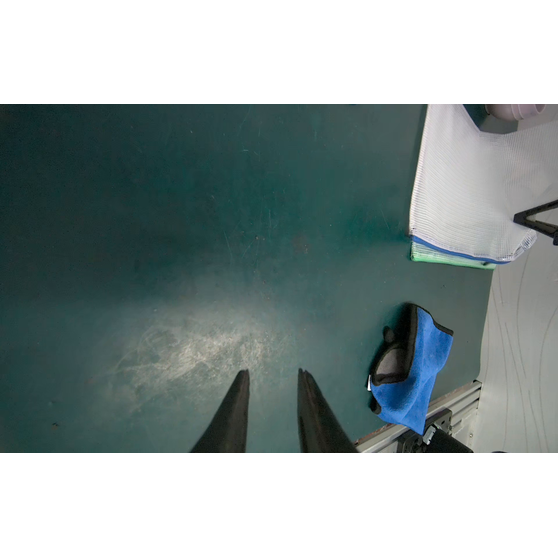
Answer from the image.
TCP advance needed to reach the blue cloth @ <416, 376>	12.3 cm
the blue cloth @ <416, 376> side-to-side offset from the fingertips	19.8 cm right
